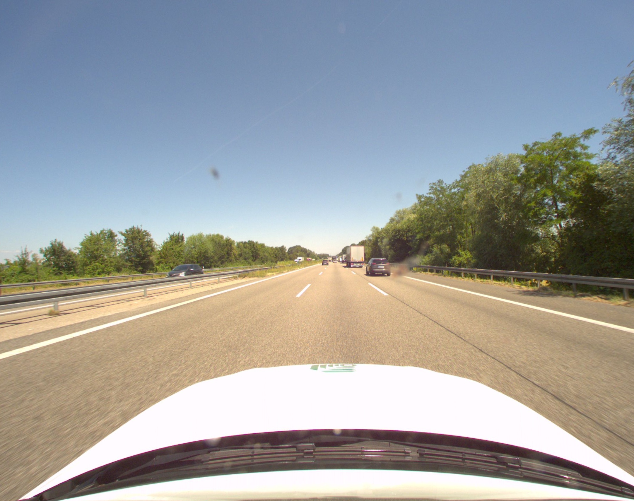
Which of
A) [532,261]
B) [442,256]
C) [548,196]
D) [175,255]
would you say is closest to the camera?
[548,196]

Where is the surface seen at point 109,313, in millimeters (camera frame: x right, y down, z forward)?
(-6297, 1897, 8905)

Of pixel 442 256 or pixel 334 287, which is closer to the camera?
pixel 334 287

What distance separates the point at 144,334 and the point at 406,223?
1889 inches

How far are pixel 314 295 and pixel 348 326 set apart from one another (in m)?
6.00

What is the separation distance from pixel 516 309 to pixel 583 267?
32.4 ft

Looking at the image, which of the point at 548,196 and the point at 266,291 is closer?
the point at 266,291

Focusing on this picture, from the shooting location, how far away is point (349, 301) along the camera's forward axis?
10072 mm

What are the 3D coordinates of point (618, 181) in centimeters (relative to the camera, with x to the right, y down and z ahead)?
(1301, -291, 1169)

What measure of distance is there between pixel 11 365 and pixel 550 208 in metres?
26.3

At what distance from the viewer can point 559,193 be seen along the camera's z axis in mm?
16846

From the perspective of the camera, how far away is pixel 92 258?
140 feet

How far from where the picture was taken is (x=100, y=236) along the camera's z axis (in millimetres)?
46185

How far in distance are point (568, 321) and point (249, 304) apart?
902cm

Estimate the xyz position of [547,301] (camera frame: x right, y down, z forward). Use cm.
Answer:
(774, 168, 913)

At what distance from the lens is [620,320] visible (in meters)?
6.15

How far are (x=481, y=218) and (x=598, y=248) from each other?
8158mm

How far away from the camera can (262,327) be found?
6.50 meters

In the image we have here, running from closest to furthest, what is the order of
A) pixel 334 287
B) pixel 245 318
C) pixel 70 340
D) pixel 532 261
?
pixel 70 340, pixel 245 318, pixel 334 287, pixel 532 261

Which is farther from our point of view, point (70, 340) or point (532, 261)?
point (532, 261)

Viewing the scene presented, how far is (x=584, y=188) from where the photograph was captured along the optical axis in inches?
541

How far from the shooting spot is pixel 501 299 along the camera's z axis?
32.1ft

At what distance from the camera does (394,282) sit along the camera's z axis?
17.6 meters
